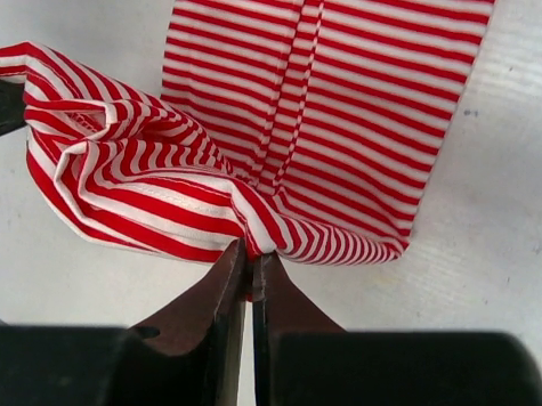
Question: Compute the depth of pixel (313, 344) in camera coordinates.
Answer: 3.2cm

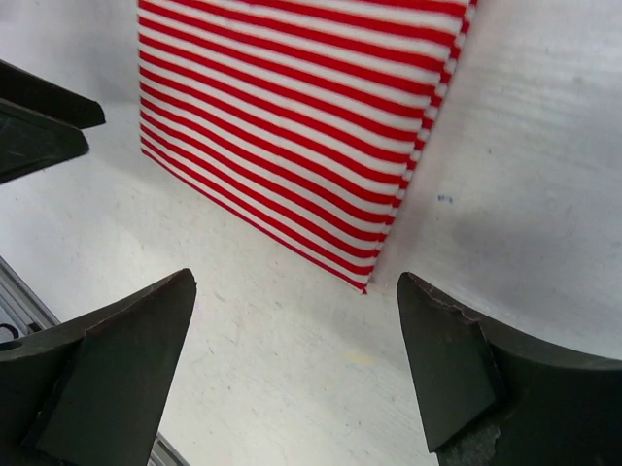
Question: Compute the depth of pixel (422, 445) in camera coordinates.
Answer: 21.0cm

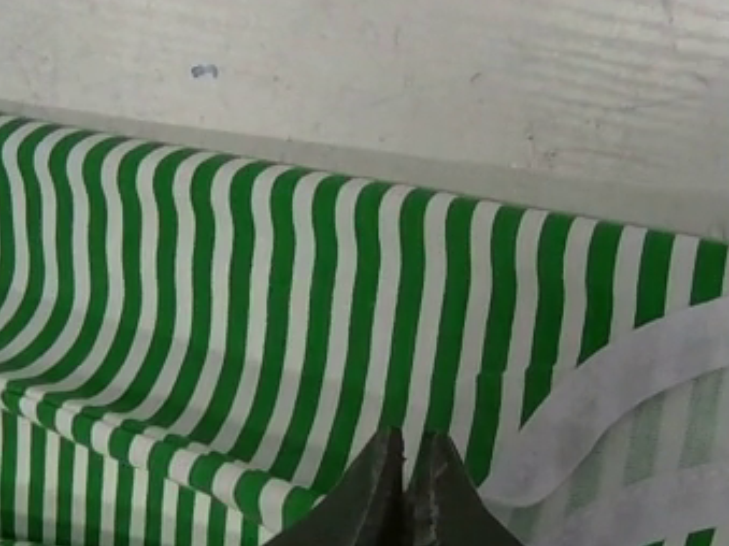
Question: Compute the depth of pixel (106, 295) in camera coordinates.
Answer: 22.0cm

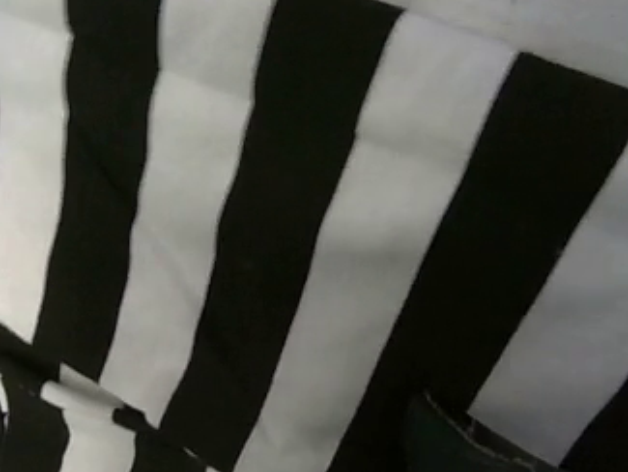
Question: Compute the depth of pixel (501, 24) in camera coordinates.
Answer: 12.7cm

